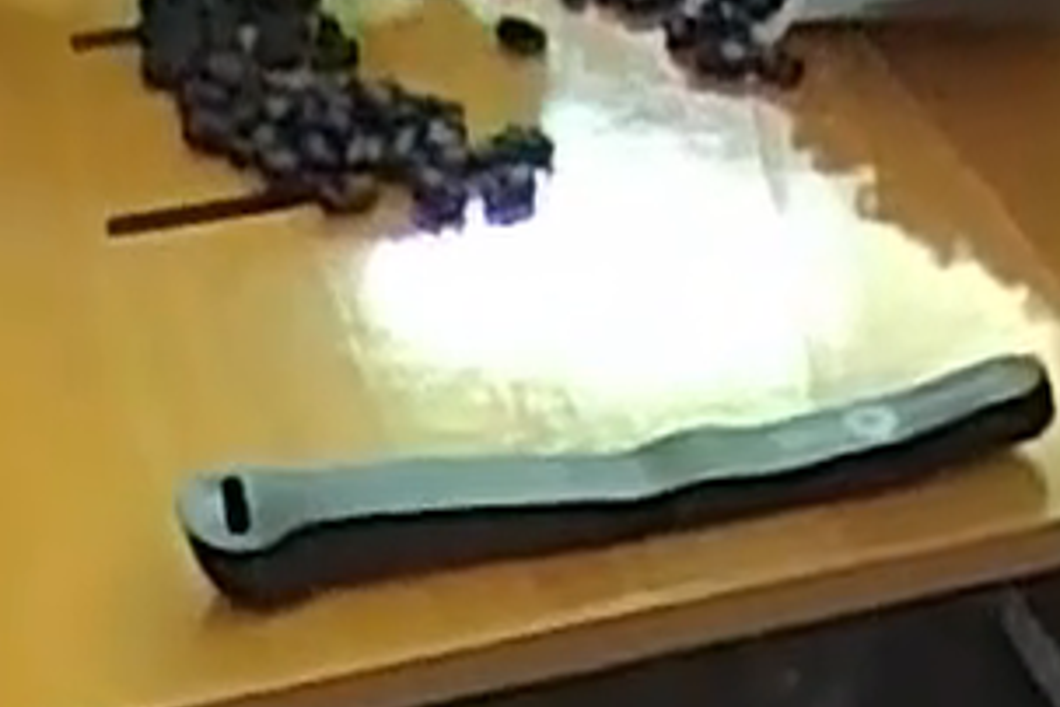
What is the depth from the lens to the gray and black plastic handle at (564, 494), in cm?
61.1
